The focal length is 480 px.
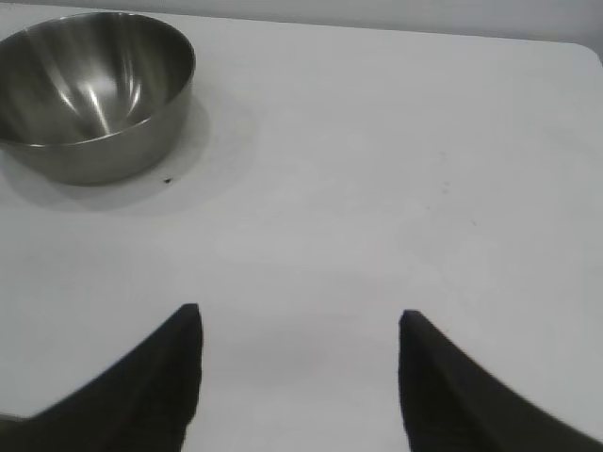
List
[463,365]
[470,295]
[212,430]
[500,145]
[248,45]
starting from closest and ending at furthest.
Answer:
1. [463,365]
2. [212,430]
3. [470,295]
4. [500,145]
5. [248,45]

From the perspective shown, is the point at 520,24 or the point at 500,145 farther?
the point at 520,24

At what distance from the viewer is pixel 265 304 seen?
1.152ft

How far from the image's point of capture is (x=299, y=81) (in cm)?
51.6

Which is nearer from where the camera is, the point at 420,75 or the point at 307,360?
the point at 307,360

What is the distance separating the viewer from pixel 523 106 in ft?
1.595

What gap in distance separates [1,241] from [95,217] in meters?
0.072

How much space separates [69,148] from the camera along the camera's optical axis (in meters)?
0.353

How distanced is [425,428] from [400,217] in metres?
0.305

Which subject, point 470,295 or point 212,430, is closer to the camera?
point 212,430

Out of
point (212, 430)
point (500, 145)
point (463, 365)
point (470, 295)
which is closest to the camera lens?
point (463, 365)

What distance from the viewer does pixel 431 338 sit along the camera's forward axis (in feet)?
0.347

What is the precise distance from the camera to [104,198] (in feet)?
1.366

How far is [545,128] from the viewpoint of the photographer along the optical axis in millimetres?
465

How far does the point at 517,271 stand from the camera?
36.8 centimetres

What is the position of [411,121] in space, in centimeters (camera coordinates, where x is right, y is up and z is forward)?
(10.4, 9.1, 47.2)

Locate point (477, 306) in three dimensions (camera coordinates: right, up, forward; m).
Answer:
(0.124, -0.066, 0.350)

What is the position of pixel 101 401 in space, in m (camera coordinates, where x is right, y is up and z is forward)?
(-0.032, -0.029, 0.077)

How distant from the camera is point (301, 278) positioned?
364mm

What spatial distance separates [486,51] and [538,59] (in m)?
0.055

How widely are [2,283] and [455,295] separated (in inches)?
13.23

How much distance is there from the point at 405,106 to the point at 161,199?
0.254 meters
